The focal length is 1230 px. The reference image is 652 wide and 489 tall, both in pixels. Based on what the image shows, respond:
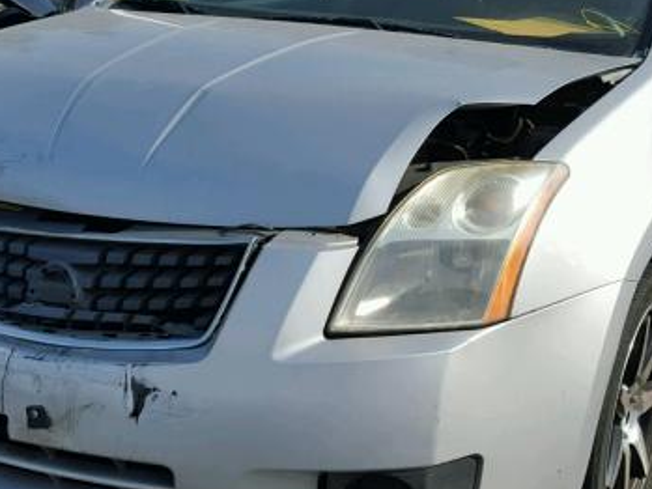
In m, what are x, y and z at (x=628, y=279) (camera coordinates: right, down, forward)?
(0.62, 0.07, 2.55)

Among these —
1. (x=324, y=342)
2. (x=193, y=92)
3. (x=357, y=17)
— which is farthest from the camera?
(x=357, y=17)

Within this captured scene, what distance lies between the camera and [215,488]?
7.43ft

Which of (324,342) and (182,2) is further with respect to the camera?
(182,2)

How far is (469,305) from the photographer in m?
2.30

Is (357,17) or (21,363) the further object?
(357,17)

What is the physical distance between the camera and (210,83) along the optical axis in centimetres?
267

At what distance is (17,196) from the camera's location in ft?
8.11

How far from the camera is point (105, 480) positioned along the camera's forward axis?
236 centimetres

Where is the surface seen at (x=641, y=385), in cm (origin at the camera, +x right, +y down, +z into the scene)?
(75, 33, 292)

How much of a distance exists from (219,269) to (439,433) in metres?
0.51

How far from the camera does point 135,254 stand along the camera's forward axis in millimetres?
2390

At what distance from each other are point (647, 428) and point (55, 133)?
5.30 feet

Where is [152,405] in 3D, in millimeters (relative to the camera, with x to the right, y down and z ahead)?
(-316, 294, 2247)

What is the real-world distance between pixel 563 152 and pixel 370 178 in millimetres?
441

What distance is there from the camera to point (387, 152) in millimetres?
2378

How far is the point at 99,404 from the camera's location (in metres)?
2.28

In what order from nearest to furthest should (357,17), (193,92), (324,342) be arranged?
(324,342) → (193,92) → (357,17)

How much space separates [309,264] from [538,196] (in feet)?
1.60

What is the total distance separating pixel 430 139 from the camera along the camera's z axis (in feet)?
9.02

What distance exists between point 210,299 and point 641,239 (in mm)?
931

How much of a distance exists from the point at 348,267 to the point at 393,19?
1.32 metres

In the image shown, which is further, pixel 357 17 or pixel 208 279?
pixel 357 17
